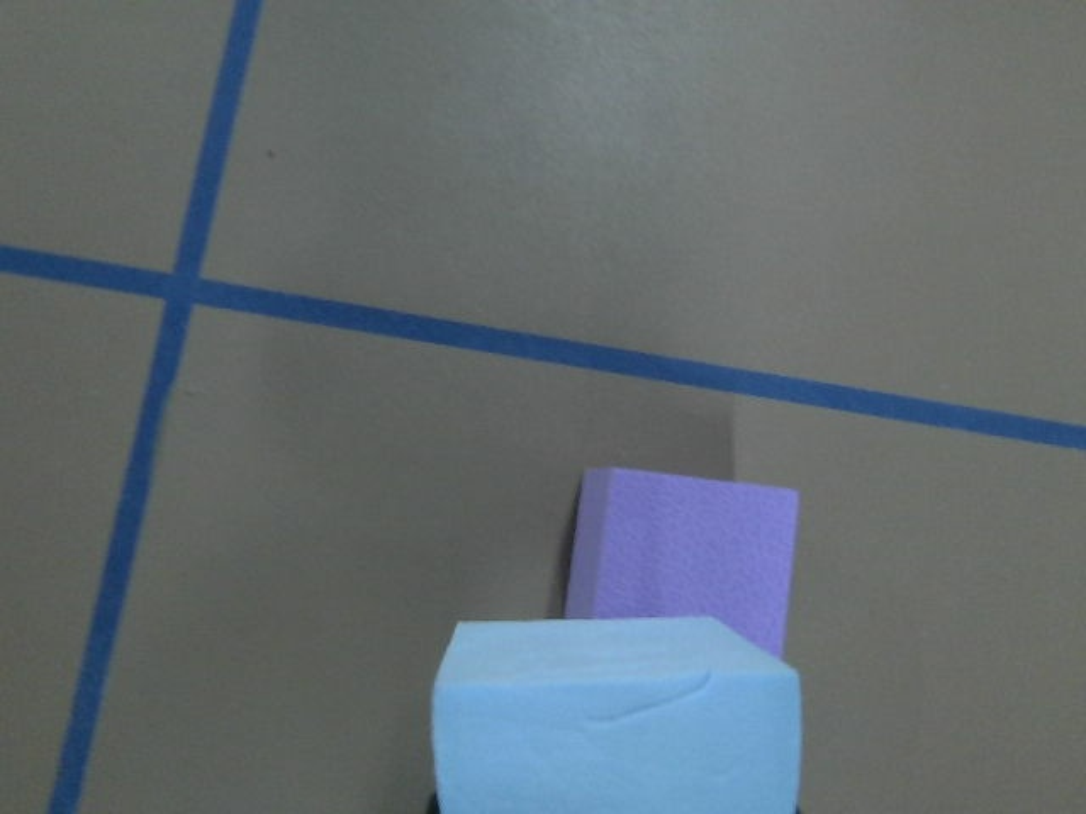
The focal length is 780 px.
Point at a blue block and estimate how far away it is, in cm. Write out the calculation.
Location: (567, 716)
Endpoints: (433, 715), (800, 715)
Size in pixels = 800 - 433 = 367 px
Physical size ≈ 6.2 cm
Distance from the camera = focal length · physical size / size in pixels = 780 · 6.2 / 367 = 13.2 cm
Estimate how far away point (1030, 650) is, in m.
0.325
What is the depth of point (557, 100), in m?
0.320
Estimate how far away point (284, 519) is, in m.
0.298
